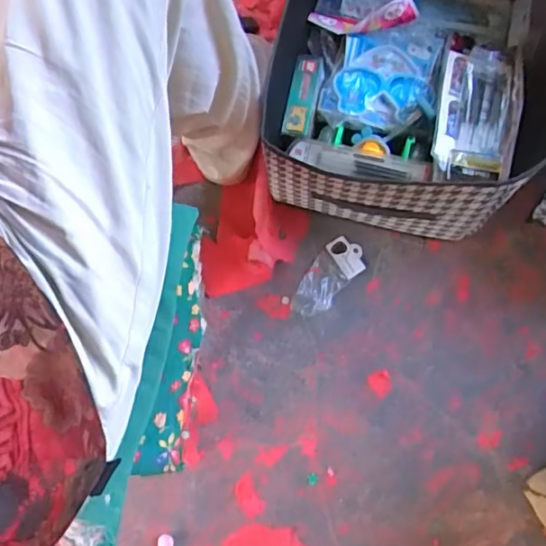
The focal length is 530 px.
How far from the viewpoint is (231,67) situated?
0.49 metres

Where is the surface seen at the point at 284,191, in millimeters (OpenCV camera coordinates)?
(15, -110, 710)

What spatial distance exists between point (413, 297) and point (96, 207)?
1.684ft

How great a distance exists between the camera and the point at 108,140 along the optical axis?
1.134ft

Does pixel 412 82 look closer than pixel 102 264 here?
No

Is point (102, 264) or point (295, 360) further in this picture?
point (295, 360)

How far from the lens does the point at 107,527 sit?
1.369ft

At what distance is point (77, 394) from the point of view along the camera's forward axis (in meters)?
0.30

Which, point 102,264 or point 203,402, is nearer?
point 102,264

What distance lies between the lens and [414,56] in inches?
29.97

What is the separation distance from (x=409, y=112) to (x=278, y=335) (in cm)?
35.8

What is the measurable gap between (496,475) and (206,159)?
56.5 centimetres

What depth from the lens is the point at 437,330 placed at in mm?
732

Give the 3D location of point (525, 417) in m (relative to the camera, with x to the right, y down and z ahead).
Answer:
(0.339, 0.194, 0.706)

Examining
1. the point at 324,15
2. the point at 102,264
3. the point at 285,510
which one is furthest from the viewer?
the point at 324,15

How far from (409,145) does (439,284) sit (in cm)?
19.7

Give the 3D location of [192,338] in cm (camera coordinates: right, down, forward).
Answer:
(-7.3, 5.9, 47.8)

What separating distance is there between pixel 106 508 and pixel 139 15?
0.37 m

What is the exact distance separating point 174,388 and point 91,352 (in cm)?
14.0

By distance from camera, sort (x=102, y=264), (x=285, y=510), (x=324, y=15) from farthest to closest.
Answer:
(x=324, y=15) > (x=285, y=510) > (x=102, y=264)

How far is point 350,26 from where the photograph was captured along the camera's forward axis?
0.76 meters

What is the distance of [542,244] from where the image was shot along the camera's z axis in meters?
0.73

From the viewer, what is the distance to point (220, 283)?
2.494 feet
